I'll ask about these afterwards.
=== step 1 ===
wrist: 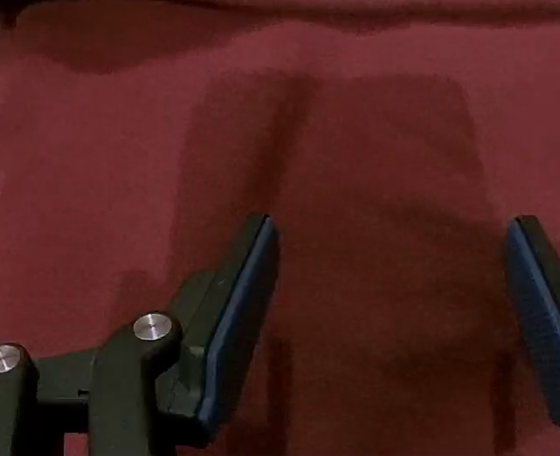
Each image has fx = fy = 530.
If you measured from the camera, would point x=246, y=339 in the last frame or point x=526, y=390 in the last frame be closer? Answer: Point x=246, y=339 in the last frame is closest.
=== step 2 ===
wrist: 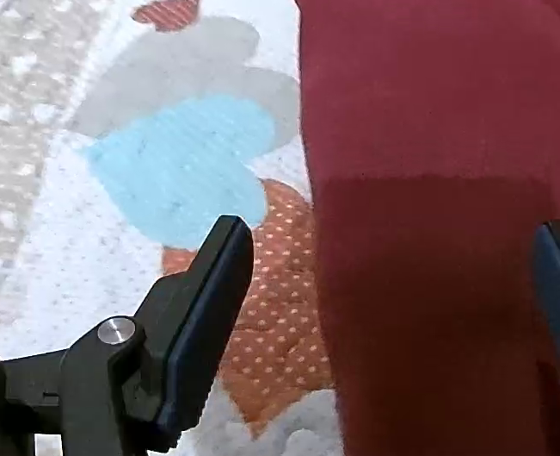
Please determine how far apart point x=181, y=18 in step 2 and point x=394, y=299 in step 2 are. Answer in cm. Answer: Around 23 cm.
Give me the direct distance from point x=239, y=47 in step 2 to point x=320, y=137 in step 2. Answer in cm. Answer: That's roughly 13 cm.
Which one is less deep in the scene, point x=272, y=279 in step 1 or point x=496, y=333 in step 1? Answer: I'd say point x=272, y=279 in step 1.
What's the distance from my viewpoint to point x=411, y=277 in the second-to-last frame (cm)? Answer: It's roughly 15 cm from the lens.
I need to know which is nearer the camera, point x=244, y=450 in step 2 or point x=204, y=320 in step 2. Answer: The nearer one is point x=204, y=320 in step 2.
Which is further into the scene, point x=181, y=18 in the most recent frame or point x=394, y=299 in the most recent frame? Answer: Point x=181, y=18 in the most recent frame is more distant.
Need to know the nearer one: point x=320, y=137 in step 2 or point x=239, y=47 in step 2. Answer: Point x=320, y=137 in step 2 is the nearer one.
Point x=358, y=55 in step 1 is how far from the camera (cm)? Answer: Somewhere near 18 cm.
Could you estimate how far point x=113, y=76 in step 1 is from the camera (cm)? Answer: It's roughly 17 cm from the lens.
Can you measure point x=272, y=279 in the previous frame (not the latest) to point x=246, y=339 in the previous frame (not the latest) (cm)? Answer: My estimate is 2 cm.
